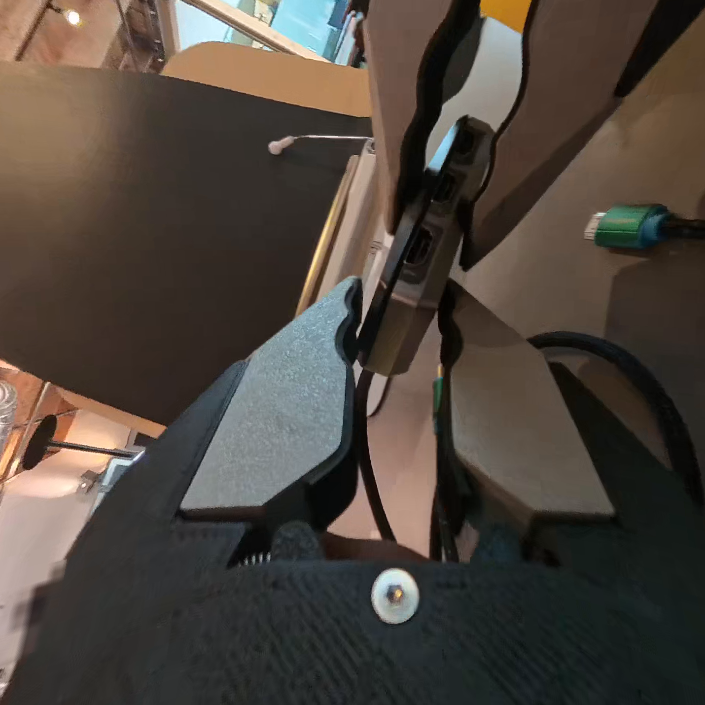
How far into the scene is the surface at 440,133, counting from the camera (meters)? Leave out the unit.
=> 0.429
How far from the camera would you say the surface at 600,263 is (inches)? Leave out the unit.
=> 6.8
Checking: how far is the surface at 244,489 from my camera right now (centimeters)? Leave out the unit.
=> 7.1
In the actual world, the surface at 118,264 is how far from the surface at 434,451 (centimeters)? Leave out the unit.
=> 30.8
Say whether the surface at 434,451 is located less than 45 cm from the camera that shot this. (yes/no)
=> Yes
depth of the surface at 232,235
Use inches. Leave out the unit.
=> 13.2
